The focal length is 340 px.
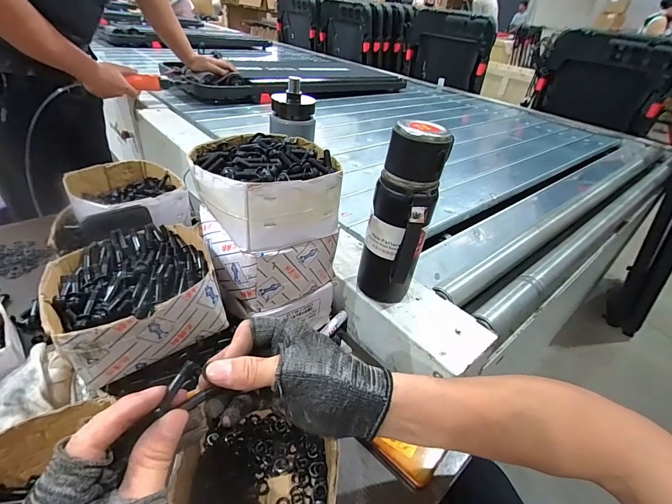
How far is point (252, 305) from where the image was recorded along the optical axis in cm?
41.3

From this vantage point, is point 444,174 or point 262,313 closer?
point 262,313

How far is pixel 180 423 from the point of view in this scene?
0.227 meters

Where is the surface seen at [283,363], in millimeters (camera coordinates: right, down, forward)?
(-38, 82, 253)

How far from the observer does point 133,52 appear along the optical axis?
198.8cm

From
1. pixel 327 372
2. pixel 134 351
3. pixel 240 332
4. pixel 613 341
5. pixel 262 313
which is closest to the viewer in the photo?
pixel 327 372

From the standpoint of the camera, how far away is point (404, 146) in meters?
0.374

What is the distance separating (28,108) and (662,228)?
7.409 feet

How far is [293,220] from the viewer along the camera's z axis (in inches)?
14.65

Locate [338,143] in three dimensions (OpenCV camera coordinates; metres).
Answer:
(0.006, -0.313, 0.998)

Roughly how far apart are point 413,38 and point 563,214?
1737 mm

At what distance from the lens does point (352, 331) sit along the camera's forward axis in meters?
0.540

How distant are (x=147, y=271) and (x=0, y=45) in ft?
3.291

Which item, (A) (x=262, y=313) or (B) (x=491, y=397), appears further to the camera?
(A) (x=262, y=313)

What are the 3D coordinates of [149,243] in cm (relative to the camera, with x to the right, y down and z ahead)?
(-22.1, -1.0, 40.9)

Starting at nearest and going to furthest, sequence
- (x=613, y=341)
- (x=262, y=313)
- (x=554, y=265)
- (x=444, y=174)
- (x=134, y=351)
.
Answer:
(x=134, y=351) < (x=262, y=313) < (x=554, y=265) < (x=444, y=174) < (x=613, y=341)

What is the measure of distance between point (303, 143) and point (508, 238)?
49.4 cm

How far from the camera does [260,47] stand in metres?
2.399

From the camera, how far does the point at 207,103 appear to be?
4.059ft

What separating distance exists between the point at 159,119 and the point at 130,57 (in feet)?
4.438

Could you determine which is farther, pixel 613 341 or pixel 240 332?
pixel 613 341

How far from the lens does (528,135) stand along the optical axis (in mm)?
1443

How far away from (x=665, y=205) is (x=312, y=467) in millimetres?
1713
